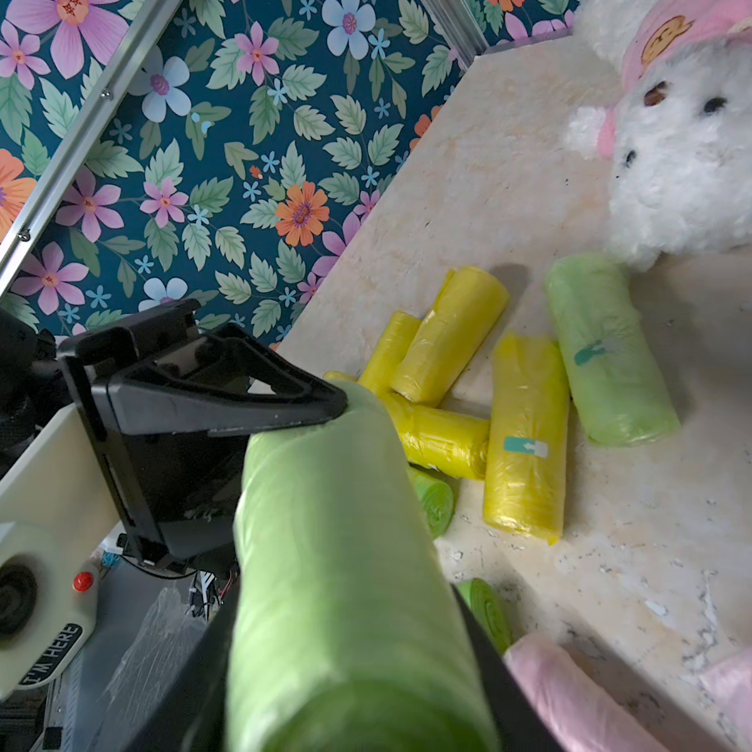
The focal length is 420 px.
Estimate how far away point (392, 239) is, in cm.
62.2
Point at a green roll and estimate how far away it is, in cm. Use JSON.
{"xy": [620, 393], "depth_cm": 26.4}
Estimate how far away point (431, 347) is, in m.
0.395
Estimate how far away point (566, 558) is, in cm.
28.6
